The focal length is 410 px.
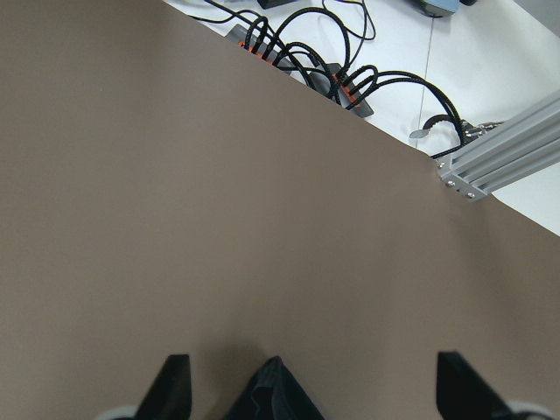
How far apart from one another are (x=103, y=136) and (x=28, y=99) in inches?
2.60

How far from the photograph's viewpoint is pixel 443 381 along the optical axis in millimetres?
136

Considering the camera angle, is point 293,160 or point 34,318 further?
point 293,160

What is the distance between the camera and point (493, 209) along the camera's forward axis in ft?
1.834

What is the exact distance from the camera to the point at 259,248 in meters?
0.384

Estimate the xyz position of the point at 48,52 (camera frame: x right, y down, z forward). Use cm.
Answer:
(-21.0, -14.5, 36.7)

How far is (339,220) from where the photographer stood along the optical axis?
1.440 feet

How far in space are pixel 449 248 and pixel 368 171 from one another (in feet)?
0.454

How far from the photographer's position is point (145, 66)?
1.323 ft

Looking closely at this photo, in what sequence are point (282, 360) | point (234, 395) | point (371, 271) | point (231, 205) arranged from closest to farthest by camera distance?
point (234, 395) → point (282, 360) → point (231, 205) → point (371, 271)

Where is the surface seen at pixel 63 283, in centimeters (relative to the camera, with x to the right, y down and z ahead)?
(-16.1, 5.3, 30.1)

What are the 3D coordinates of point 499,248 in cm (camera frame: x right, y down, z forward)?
(28.8, 4.7, 53.5)

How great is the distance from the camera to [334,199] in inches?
17.53

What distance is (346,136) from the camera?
0.488 meters

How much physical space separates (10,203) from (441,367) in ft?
1.033

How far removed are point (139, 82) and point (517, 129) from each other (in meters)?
0.393

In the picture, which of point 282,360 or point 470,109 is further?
point 470,109

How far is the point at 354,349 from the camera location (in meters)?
0.388

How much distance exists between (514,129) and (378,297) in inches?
9.16

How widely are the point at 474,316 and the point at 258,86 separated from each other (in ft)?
1.190

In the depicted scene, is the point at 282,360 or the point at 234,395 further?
the point at 282,360

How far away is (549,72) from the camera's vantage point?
37.75 inches

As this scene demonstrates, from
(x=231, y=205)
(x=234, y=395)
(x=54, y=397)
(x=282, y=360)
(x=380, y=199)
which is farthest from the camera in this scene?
(x=380, y=199)
